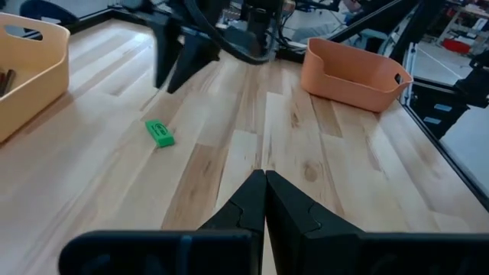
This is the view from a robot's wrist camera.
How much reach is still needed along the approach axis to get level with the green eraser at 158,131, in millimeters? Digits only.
199

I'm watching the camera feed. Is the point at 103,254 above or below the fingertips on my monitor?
below

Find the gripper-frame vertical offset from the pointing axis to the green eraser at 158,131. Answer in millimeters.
down: 41

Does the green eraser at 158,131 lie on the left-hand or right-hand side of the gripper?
left

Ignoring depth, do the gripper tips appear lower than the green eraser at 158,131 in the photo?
yes

